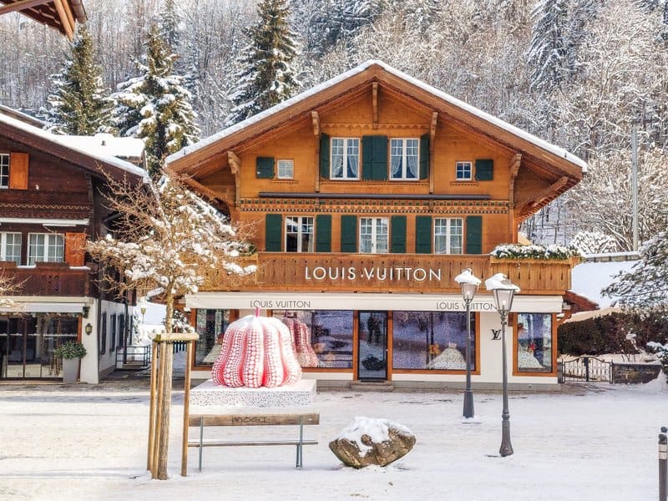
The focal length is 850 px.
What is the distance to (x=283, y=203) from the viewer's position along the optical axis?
2867cm

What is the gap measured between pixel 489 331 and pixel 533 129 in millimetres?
39384

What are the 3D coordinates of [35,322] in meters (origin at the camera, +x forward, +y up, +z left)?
(28.38, -2.40, 9.93)

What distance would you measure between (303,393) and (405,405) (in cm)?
387

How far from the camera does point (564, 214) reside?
206 ft

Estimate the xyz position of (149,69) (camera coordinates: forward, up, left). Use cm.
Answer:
(4919, 1042, 1066)

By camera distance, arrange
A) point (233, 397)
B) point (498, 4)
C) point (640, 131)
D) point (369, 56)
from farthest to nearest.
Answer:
point (498, 4), point (369, 56), point (640, 131), point (233, 397)

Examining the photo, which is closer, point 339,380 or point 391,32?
point 339,380

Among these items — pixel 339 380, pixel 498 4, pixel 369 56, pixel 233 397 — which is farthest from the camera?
pixel 498 4

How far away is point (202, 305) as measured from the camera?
27.3 metres

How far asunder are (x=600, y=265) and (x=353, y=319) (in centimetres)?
1736

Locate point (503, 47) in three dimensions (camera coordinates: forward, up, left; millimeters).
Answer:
(72625, 17306, -14392)

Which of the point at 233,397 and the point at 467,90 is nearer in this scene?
the point at 233,397

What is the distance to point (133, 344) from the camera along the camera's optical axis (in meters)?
41.8

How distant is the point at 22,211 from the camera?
28766 mm

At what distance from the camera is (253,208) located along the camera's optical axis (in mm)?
28688

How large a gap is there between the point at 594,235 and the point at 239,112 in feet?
70.0

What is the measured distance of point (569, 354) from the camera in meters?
36.0

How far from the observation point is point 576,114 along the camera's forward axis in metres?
55.7

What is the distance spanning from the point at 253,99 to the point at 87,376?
25610 mm

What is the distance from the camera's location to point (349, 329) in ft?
92.2

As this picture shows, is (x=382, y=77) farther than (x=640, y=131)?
No

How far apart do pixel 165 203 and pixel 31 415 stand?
12.0 m
